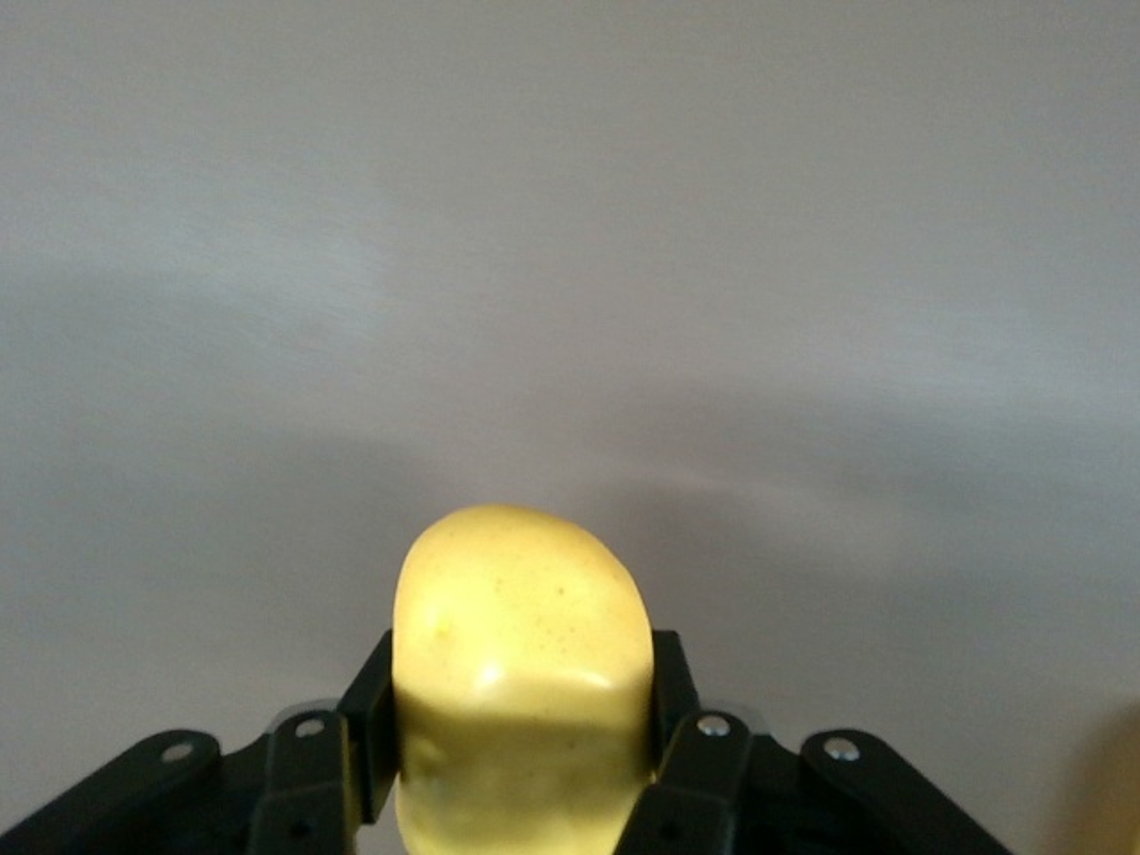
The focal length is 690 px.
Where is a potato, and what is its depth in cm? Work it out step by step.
Location: (521, 622)
Endpoints: (394, 679), (651, 679)
Span in pixels = 651 - 394 = 257 px
Physical span: about 5.1 cm
Depth = focal length * physical span / span in pixels = 690 * 5.1 / 257 = 13.7 cm
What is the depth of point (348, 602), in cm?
25.6
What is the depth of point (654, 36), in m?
0.236
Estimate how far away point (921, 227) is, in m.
0.241
